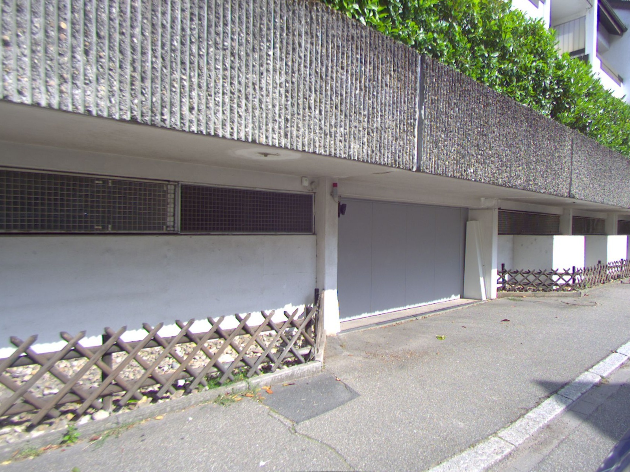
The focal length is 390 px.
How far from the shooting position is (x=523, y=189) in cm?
680

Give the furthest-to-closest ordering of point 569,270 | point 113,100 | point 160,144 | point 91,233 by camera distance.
point 569,270
point 91,233
point 160,144
point 113,100

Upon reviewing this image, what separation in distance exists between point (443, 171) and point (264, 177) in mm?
2317

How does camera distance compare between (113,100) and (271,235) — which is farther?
(271,235)

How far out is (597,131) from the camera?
876 centimetres

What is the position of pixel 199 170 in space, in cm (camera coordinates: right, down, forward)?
(-137, -75, 468)

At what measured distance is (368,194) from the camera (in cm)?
646

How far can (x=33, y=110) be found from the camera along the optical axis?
250cm

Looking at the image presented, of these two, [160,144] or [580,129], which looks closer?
[160,144]

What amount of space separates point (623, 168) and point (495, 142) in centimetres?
693

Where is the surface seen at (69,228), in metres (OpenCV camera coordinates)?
(-2.41, -0.07, 3.96)

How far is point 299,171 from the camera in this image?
522 centimetres

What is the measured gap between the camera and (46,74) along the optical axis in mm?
2298

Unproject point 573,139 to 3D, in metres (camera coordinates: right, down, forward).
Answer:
(5.14, -1.85, 7.54)

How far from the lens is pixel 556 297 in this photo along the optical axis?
8.40m

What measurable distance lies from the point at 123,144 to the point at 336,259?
3.21 meters

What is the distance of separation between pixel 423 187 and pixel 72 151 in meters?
5.44

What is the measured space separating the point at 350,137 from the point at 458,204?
5792 millimetres

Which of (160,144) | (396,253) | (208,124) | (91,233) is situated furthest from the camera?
(396,253)

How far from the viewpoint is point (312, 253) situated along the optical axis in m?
5.76

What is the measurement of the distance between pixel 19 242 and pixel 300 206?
3.33 meters

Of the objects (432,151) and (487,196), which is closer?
(432,151)

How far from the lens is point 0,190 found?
11.8 ft
